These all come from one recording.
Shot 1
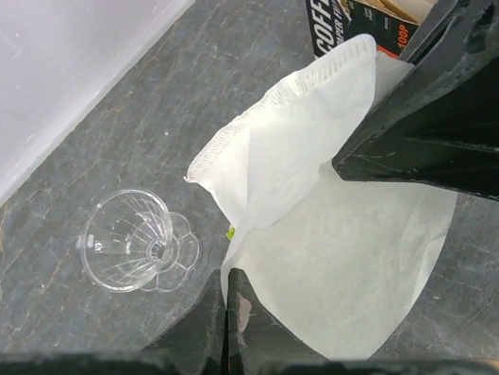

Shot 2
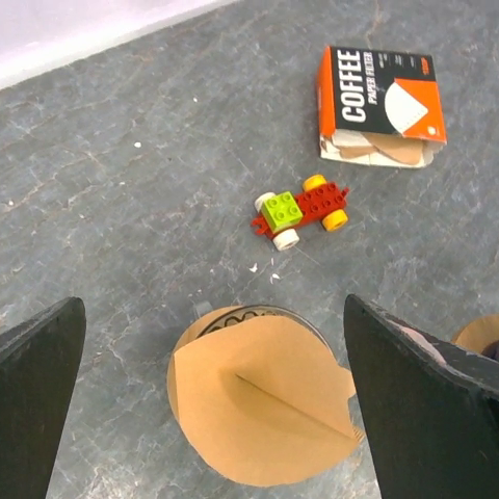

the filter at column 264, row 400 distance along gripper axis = 4 cm
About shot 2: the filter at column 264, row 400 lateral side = right
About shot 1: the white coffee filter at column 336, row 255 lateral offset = 4 cm right
